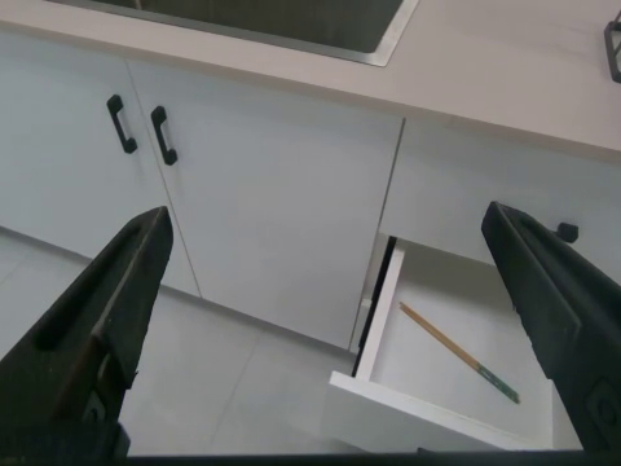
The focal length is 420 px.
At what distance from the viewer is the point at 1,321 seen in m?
1.074

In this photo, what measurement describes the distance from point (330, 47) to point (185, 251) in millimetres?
536

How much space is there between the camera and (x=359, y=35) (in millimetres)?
576

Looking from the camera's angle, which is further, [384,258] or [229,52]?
[384,258]

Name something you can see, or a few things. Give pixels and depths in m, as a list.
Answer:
- open drawer [368, 339]: 0.584 m

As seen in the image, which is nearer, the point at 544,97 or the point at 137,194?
the point at 544,97

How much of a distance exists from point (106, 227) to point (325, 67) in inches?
25.80

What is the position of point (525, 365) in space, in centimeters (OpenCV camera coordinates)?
(35.5, 22.0, 70.5)

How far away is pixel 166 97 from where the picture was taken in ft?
1.933

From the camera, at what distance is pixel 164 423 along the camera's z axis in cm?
94.0

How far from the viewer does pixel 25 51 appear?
24.19 inches

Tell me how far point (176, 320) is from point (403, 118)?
0.832 metres

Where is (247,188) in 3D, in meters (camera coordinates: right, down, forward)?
(-0.102, -0.072, 0.675)

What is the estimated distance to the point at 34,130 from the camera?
0.753 meters

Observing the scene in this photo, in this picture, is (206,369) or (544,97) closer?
(544,97)

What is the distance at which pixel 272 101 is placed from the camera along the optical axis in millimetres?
532

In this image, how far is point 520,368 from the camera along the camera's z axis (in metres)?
0.703

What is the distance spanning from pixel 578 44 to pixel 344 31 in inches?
12.35
